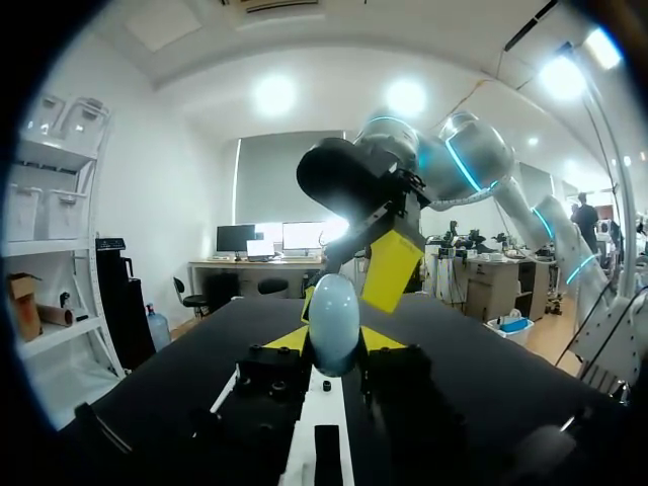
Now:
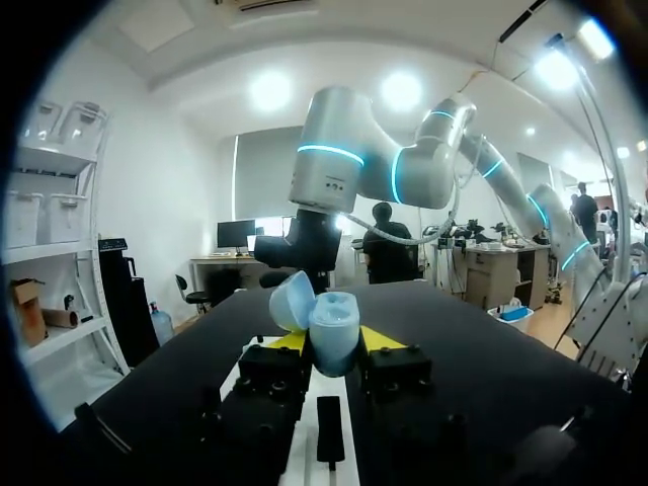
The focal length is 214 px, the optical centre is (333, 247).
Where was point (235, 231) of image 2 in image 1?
[235, 235]
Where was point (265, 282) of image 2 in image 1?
[264, 288]
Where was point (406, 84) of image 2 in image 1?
[410, 92]
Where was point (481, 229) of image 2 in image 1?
[482, 239]
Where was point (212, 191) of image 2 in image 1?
[212, 194]
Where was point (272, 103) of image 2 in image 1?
[276, 108]
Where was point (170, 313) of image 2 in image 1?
[167, 316]
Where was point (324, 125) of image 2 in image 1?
moved
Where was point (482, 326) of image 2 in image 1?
[486, 344]
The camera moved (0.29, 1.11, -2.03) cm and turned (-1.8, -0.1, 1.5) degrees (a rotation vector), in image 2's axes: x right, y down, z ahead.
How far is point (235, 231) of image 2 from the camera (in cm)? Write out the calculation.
In image 1: (235, 235)
Lens distortion: too large to triangulate
Estimated depth ≈ 247.4 cm
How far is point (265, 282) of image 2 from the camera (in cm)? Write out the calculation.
In image 1: (264, 288)
Lens distortion: small
Corrected for the turn = (264, 288) rotated by (1.8, 0.1, -1.5) degrees = (266, 283)
Parallax in x = 266 − 265 = 1 px, too small to triangulate
Estimated depth ≈ 184.0 cm
